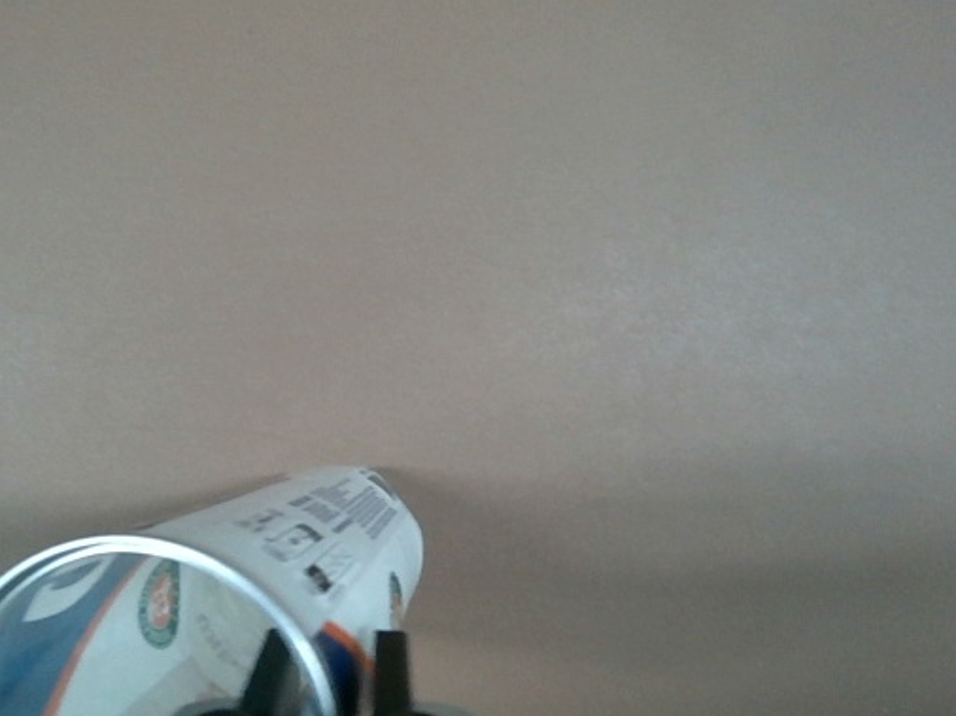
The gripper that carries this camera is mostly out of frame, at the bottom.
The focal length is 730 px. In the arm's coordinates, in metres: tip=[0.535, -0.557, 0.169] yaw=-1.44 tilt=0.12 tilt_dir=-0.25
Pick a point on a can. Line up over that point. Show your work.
Can: pixel (118, 630)
Where the gripper would land: (335, 702)
Error right in the image ~ -0.056 m
Error up in the image ~ 0.011 m
Image right, in the arm's axes = (cos(yaw), sin(yaw)) = (cos(-1.44), sin(-1.44)) = (0.130, -0.991)
Image up, in the arm's axes = (-sin(yaw), cos(yaw)) = (0.991, 0.130)
Move = error right * image right + error up * image up = -0.056 * (0.130, -0.991) + 0.011 * (0.991, 0.130) = (0.004, 0.057) m
Goal = tip + move = (0.535, -0.557) + (0.004, 0.057) = (0.539, -0.500) m
Distance to move = sqrt(0.004**2 + 0.057**2) = 0.057 m
Lined up already (within 0.02 m)? 0.057 >= 0.02, so no
